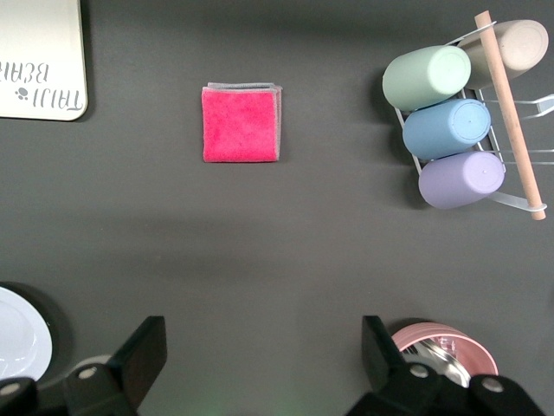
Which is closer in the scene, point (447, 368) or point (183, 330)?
point (447, 368)

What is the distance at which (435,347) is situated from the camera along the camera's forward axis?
0.568 m

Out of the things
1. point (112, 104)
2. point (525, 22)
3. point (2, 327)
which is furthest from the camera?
point (2, 327)

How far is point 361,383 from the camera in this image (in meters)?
0.650

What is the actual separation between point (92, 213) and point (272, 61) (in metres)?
0.398

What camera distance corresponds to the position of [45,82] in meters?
0.528

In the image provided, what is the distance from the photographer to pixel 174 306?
61.6cm

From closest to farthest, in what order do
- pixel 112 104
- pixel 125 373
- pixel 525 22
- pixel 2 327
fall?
pixel 125 373 < pixel 525 22 < pixel 112 104 < pixel 2 327

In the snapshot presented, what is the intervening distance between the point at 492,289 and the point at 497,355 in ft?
0.458

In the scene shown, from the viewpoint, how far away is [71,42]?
515 millimetres

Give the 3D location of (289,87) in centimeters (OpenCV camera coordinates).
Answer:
(1.6, -19.2, 53.0)

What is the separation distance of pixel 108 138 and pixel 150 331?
19.83 inches

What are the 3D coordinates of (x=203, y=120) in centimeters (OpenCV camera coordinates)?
(-11.8, -13.8, 52.2)

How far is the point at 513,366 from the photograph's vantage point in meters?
0.636

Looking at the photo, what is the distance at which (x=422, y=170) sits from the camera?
50.4cm

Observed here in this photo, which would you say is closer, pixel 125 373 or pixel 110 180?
pixel 125 373

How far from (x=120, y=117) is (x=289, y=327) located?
46.9 cm

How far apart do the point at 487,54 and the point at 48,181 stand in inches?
26.23

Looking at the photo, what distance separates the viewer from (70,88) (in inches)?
20.82

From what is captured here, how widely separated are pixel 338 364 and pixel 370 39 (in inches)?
22.61

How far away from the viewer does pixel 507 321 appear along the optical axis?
0.617 m

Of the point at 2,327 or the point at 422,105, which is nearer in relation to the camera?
the point at 422,105

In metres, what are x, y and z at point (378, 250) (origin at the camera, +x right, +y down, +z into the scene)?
(0.174, 0.072, 0.589)
